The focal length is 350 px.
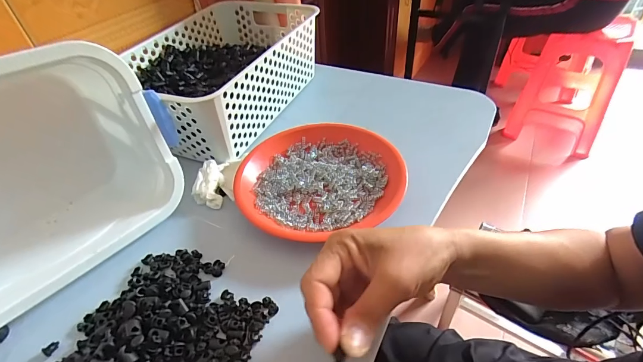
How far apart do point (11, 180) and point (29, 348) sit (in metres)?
0.211

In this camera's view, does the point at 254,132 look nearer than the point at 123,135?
No

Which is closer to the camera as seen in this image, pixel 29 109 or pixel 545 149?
pixel 29 109

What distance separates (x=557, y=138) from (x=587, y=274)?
1325mm

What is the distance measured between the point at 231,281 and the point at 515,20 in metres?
1.352

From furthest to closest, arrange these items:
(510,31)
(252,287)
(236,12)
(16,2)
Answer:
(510,31)
(236,12)
(16,2)
(252,287)

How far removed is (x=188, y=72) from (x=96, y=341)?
14.49 inches

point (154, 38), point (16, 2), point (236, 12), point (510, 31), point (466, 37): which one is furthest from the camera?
point (466, 37)

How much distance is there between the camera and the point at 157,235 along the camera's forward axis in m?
0.376

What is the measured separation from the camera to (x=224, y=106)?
400mm

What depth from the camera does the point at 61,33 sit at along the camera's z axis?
1.380 feet

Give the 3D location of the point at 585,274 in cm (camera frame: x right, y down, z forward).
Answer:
(23.3, 8.2, 30.5)

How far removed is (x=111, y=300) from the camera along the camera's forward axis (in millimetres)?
323

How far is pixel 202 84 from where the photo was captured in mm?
474

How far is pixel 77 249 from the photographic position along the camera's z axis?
0.347m

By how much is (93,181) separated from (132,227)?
112 mm

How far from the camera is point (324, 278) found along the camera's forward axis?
0.775 feet

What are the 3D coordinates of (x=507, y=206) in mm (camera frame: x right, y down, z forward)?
(720, 98, 1339)

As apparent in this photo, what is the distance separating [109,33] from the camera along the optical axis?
0.472 m

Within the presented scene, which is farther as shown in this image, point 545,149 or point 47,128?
point 545,149

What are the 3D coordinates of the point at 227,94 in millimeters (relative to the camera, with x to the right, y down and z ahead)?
(-109, -100, 399)

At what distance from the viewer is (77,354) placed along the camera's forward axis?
26.9 cm

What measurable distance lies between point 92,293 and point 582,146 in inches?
62.73
